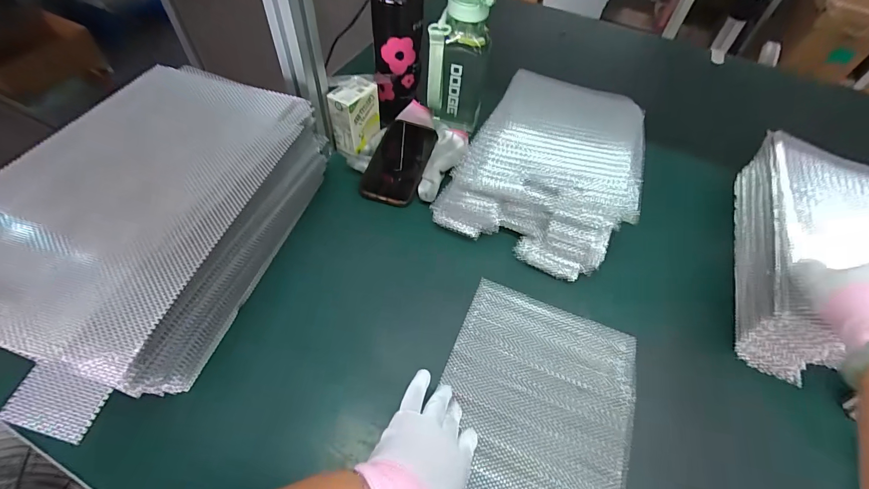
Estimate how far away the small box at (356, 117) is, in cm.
58.5
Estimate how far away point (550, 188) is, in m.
0.507
